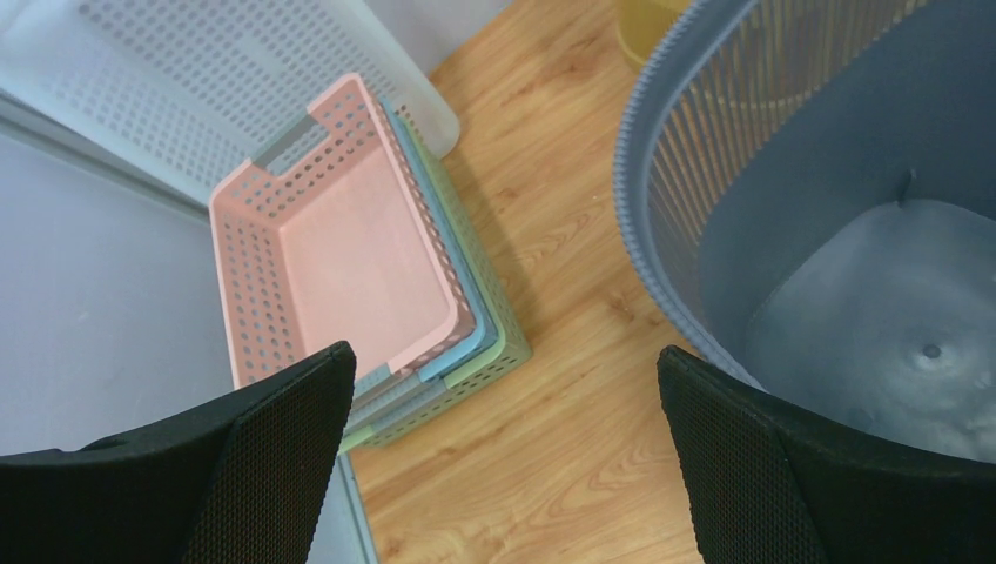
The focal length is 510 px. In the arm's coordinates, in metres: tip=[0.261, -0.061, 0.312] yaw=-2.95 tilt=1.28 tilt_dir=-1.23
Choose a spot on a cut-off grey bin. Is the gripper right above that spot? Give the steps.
Cut-off grey bin: at (807, 152)
Spot straight below the gripper: (678, 436)
Error right in the picture ≈ 0.106 m
Error up in the picture ≈ 0.133 m
Picture right, in the arm's axes = (cos(yaw), sin(yaw)) = (cos(-2.95), sin(-2.95)) = (-0.982, -0.190)
Picture up, in the arm's axes = (-sin(yaw), cos(yaw)) = (0.190, -0.982)
Move = error right · picture right + error up · picture up = 0.106 · (-0.982, -0.190) + 0.133 · (0.190, -0.982) = (-0.079, -0.151) m
New position = tip + move = (0.261, -0.061) + (-0.079, -0.151) = (0.182, -0.212) m
Length of the move = √((-0.079)² + (-0.151)²) = 0.170 m
Lined up (within 0.02 m)? 0.170 ≥ 0.02, so no
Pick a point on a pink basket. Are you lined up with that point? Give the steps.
Pink basket: at (337, 273)
Spot straight below the gripper: (678, 436)
Error right in the picture ≈ -0.310 m
Error up in the picture ≈ 0.161 m
Picture right, in the arm's axes = (cos(yaw), sin(yaw)) = (cos(-2.95), sin(-2.95)) = (-0.982, -0.190)
Picture up, in the arm's axes = (-sin(yaw), cos(yaw)) = (0.190, -0.982)
Move = error right · picture right + error up · picture up = -0.310 · (-0.982, -0.190) + 0.161 · (0.190, -0.982) = (0.335, -0.099) m
New position = tip + move = (0.261, -0.061) + (0.335, -0.099) = (0.596, -0.160) m
Length of the move = √(0.335² + (-0.099)²) = 0.349 m
Lined up (within 0.02 m)? 0.349 ≥ 0.02, so no
